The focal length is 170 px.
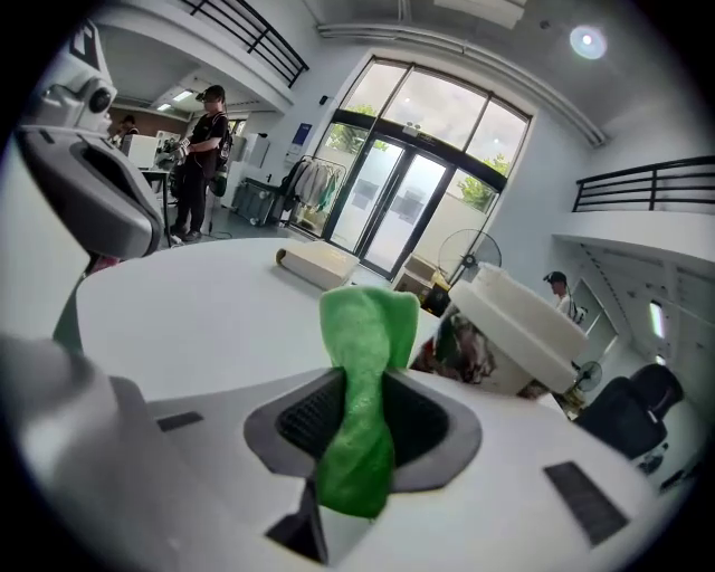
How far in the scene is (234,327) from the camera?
0.181m

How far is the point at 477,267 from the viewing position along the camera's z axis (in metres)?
1.899

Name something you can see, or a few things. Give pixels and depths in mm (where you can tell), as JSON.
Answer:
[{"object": "cloth", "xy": [362, 336], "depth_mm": 99}, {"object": "cup", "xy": [514, 323]}]

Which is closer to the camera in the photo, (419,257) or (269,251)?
(269,251)

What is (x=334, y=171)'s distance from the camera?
2651mm

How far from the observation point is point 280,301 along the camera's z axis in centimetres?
26.7

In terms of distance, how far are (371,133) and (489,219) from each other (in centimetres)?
263.0

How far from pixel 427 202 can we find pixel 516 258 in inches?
72.01

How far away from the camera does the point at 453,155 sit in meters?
2.311

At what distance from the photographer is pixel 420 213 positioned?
2779mm

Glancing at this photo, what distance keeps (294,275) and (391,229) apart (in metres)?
2.891

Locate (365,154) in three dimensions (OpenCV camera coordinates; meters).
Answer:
(0.028, -2.401, 2.695)

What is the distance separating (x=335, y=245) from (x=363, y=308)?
3.389m

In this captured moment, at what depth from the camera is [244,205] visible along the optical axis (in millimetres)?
2726

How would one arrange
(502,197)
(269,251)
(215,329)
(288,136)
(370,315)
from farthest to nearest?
1. (288,136)
2. (502,197)
3. (269,251)
4. (215,329)
5. (370,315)

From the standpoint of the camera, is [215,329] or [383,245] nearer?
[215,329]

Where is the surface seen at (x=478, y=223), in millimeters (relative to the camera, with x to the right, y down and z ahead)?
(2034, -1061, 2578)

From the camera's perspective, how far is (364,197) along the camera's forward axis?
2941 mm
